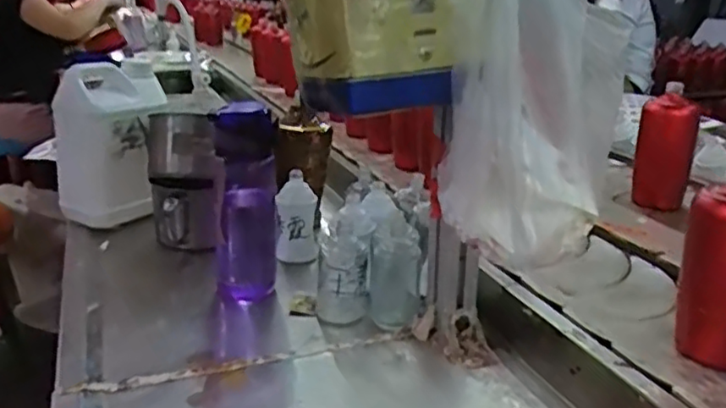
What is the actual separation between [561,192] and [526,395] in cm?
21.3

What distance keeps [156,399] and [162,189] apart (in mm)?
321

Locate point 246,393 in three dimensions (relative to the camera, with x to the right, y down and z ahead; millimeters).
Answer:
(-111, 180, 616)

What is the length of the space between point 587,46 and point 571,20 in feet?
0.081

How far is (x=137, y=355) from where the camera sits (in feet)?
2.347

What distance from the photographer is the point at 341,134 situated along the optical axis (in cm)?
131.1

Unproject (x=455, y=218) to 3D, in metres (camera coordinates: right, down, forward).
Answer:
(0.079, 0.013, 0.550)

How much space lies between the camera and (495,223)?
512mm

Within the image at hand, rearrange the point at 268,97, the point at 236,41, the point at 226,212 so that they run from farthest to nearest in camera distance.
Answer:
the point at 236,41 → the point at 268,97 → the point at 226,212

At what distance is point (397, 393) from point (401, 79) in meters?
0.318

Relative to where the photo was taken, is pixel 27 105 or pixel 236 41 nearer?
pixel 27 105

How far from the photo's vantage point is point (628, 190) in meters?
1.042

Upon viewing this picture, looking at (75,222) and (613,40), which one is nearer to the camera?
(613,40)

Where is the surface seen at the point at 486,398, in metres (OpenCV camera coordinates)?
(0.116, 0.184, 0.611)

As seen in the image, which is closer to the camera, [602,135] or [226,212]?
[602,135]

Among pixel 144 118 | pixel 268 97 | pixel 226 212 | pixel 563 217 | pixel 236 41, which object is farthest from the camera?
pixel 236 41

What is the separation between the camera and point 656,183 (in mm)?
990

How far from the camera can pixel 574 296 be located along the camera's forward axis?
0.729 metres

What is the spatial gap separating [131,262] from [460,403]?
1.671 feet

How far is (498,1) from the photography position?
488mm

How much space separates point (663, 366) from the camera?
1.969 feet

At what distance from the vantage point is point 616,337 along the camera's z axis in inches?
25.40

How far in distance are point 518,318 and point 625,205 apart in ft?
1.269
